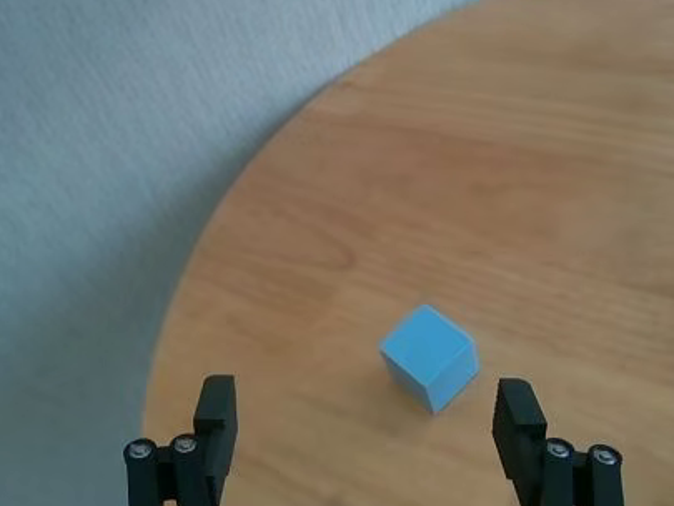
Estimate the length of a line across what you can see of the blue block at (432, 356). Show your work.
True span ≈ 4.1 cm
Edge pixels: (399, 324), (463, 387)
Span in pixels = sqrt((463 - 399)^2 + (387 - 324)^2) = 90 px
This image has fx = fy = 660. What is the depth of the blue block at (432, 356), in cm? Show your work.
Depth = focal length * true span / span in pixels = 660 * 4.1 / 90 = 30.1 cm
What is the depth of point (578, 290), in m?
0.319
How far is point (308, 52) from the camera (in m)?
0.463
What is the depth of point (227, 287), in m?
0.383
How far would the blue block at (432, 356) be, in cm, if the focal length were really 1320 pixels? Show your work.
Depth = focal length * true span / span in pixels = 1320 * 4.1 / 90 = 60.1 cm
